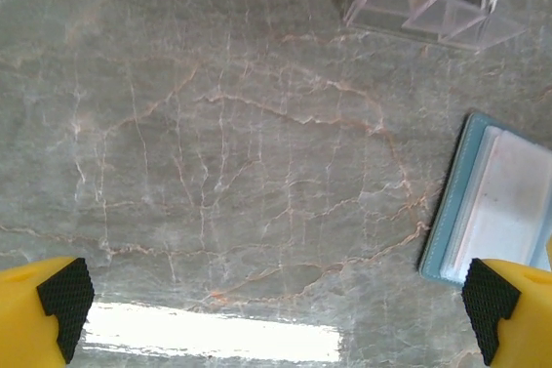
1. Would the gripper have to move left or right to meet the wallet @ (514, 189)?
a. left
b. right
b. right
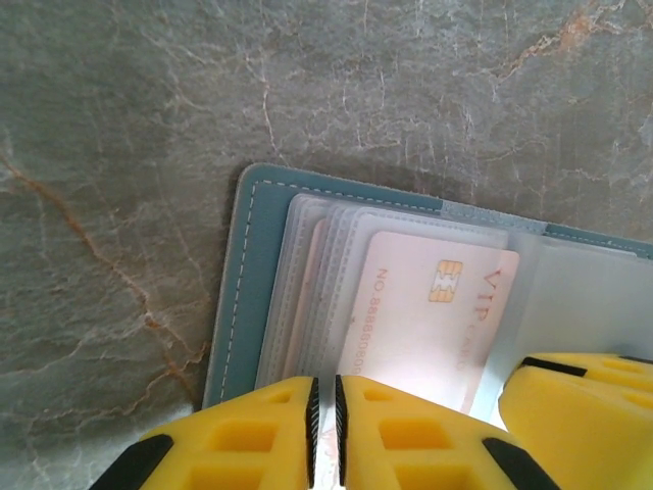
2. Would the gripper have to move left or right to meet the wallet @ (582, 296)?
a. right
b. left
a. right
